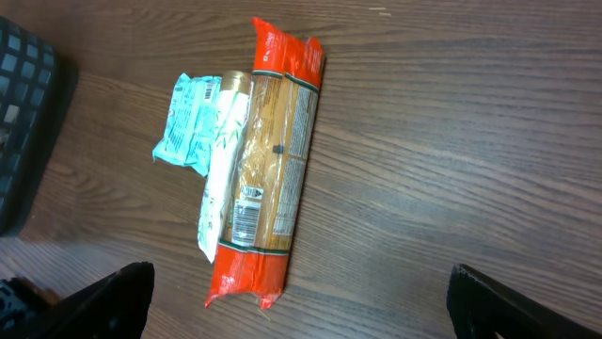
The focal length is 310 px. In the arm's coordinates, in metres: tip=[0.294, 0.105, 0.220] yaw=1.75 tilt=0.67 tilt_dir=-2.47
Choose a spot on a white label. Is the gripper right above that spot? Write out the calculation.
White label: at (295, 166)
Spot straight below the gripper: (377, 235)
Gap right in the picture ≈ -0.082 m
Gap up in the picture ≈ 0.072 m
Picture right, in the arm's axes = (cos(yaw), sin(yaw)) = (cos(1.75), sin(1.75)) = (-0.178, 0.984)
Picture up, in the arm's axes = (-sin(yaw), cos(yaw)) = (-0.984, -0.178)
Move = gap right · picture right + gap up · picture up = -0.082 · (-0.178, 0.984) + 0.072 · (-0.984, -0.178) = (-0.056, -0.094) m
Goal = tip + move = (0.294, 0.105) + (-0.056, -0.094) = (0.238, 0.011) m
Distance to move = √((-0.056)² + (-0.094)²) = 0.109 m
Lined up (within 0.02 m)? 0.109 ≥ 0.02, so no
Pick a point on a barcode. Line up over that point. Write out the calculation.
Barcode: at (245, 222)
Spot straight below the gripper: (377, 235)
Gap right in the picture ≈ -0.122 m
Gap up in the picture ≈ 0.012 m
Picture right, in the arm's axes = (cos(yaw), sin(yaw)) = (cos(1.75), sin(1.75)) = (-0.178, 0.984)
Picture up, in the arm's axes = (-sin(yaw), cos(yaw)) = (-0.984, -0.178)
Move = gap right · picture right + gap up · picture up = -0.122 · (-0.178, 0.984) + 0.012 · (-0.984, -0.178) = (0.010, -0.122) m
Goal = tip + move = (0.294, 0.105) + (0.010, -0.122) = (0.304, -0.017) m
Distance to move = √(0.010² + (-0.122)²) = 0.122 m
Lined up before the move (within 0.02 m)? 0.122 ≥ 0.02, so no
